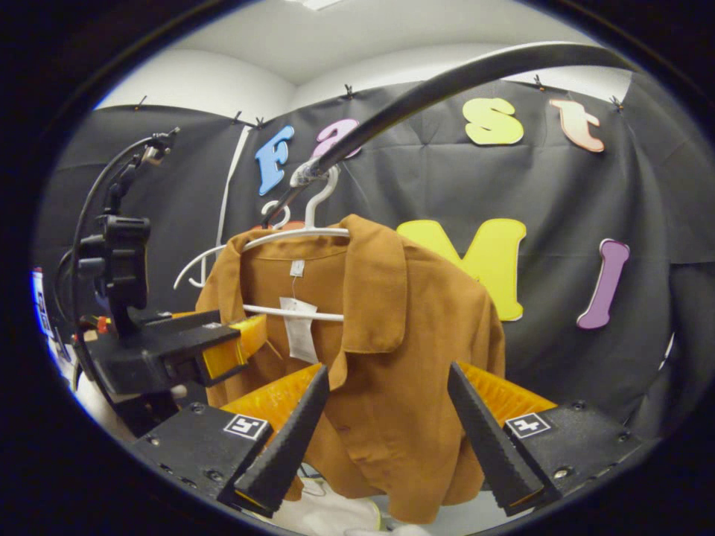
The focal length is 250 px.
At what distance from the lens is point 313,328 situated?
26.3cm

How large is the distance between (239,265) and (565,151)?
2.905ft

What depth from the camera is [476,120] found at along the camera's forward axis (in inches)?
22.52

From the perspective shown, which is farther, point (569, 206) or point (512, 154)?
point (512, 154)

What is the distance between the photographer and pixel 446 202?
0.602 meters

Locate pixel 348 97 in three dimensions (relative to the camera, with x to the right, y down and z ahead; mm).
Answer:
(-68, -835, 790)

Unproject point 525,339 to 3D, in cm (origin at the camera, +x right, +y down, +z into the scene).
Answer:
(42.2, 20.6, 47.4)

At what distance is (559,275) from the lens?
0.445 m

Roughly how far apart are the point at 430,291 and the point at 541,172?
630 millimetres

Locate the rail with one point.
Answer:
(432,91)

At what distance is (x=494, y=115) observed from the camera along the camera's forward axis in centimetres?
54.3

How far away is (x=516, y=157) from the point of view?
0.520 meters

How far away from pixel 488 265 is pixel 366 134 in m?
0.500

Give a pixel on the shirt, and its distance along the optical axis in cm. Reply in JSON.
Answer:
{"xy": [401, 342], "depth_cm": 20.0}

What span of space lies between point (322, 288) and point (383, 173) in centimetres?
57.6

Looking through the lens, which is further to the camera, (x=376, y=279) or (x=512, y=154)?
(x=512, y=154)

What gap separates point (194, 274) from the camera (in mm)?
809

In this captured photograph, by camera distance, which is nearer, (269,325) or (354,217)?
(354,217)

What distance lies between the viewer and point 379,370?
216mm

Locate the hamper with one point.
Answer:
(333, 514)
